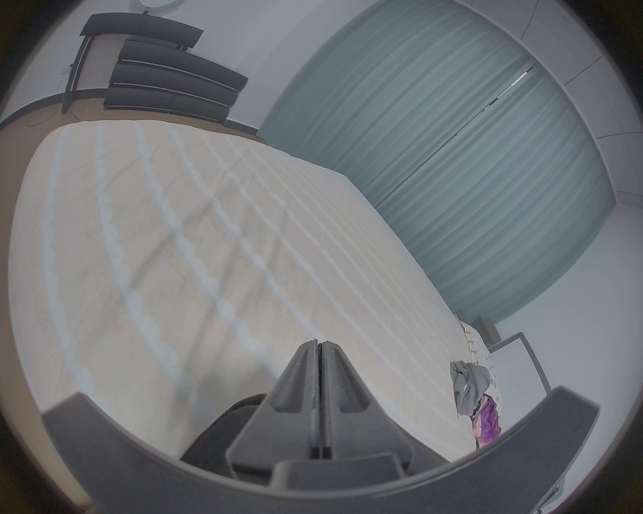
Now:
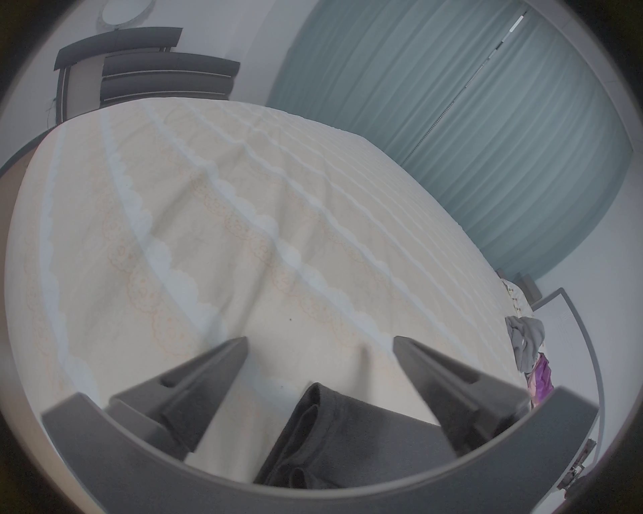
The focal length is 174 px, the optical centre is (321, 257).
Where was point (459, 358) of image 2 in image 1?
hidden
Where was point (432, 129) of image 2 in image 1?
[410, 175]
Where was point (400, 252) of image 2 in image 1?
[330, 307]
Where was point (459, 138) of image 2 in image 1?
[434, 187]
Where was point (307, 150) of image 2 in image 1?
[273, 200]
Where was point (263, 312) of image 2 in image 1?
[200, 352]
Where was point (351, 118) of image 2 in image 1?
[337, 153]
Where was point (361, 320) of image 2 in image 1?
[273, 364]
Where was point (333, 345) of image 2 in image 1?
[245, 380]
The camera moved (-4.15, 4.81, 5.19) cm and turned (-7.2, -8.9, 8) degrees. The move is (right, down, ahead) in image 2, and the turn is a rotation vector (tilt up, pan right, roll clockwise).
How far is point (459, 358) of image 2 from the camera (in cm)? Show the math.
Match in image 1: hidden, so can't triangulate
Depth: about 16.4 cm
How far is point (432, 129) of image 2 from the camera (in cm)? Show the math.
Match in image 1: (410, 175)
Lens distortion: too large to triangulate
Depth: about 99.0 cm
